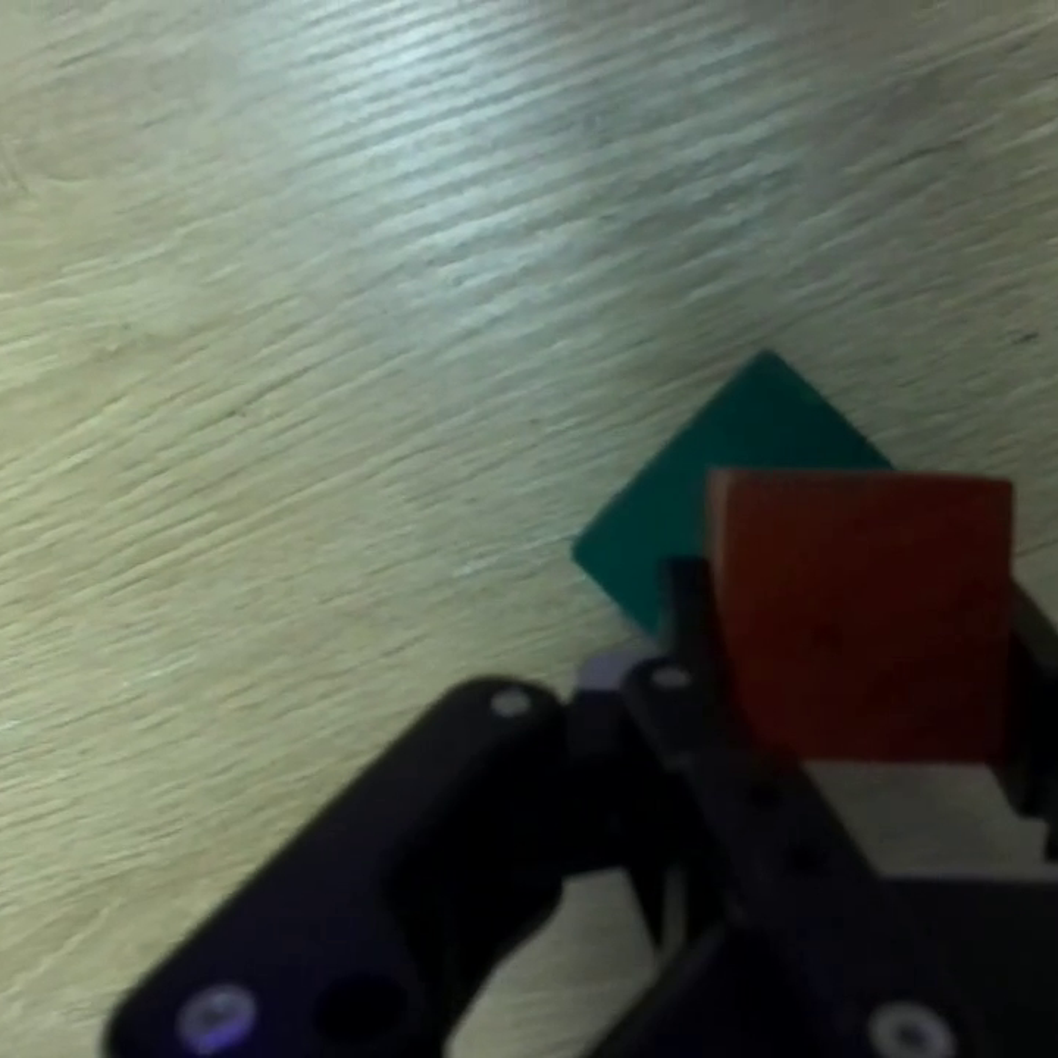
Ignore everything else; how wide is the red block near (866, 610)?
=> 39 mm
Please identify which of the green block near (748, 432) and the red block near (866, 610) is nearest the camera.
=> the red block
